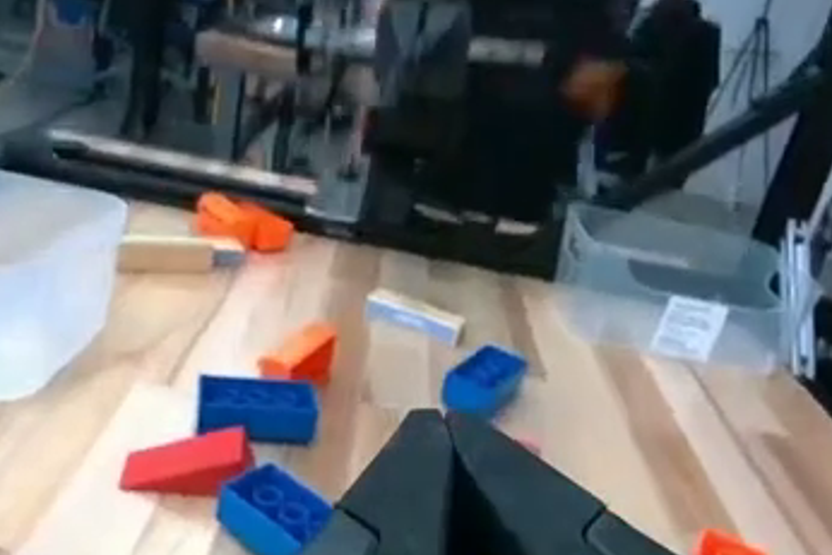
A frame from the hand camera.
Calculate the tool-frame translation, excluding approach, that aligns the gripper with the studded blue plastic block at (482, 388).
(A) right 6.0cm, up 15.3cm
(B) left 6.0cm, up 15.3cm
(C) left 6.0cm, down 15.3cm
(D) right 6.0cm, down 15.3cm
(D) right 6.0cm, down 15.3cm
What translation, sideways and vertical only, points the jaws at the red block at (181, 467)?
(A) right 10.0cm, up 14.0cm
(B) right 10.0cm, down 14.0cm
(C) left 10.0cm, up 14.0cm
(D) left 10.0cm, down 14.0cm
(D) left 10.0cm, down 14.0cm
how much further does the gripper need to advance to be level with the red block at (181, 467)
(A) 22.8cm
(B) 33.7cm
(A) 22.8cm
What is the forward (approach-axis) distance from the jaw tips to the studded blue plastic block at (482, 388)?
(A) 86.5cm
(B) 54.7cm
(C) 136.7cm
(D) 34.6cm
(D) 34.6cm
